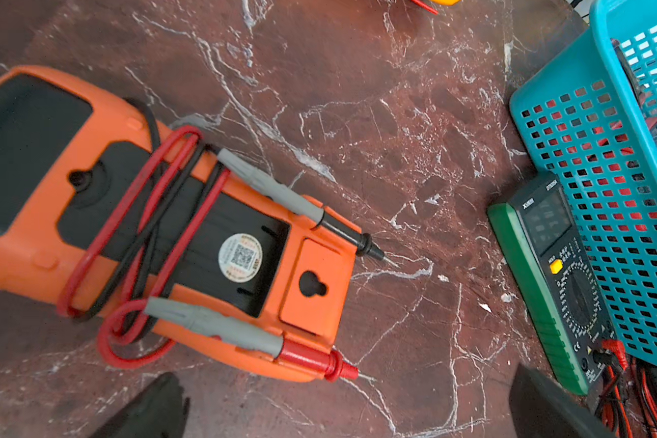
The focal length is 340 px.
1. If a cloth is pulled across the picture starting from the right edge, which gets covered first: the orange multimeter @ <5, 199> or the green-edged multimeter @ <535, 226>?
the green-edged multimeter
2. Suppose a radar at the camera lens pinged once. Would the echo off the green-edged multimeter @ <535, 226> arrive before the echo off the orange multimeter @ <5, 199>?
no
3. Were both items moved onto the same ray from the camera without changing their distances, which would be the occluder, the orange multimeter @ <5, 199> or the green-edged multimeter @ <535, 226>?
the orange multimeter
4. If the green-edged multimeter @ <535, 226> is struck on the side facing away from the orange multimeter @ <5, 199>, which way does it get knocked from the camera's view, right or left?
left
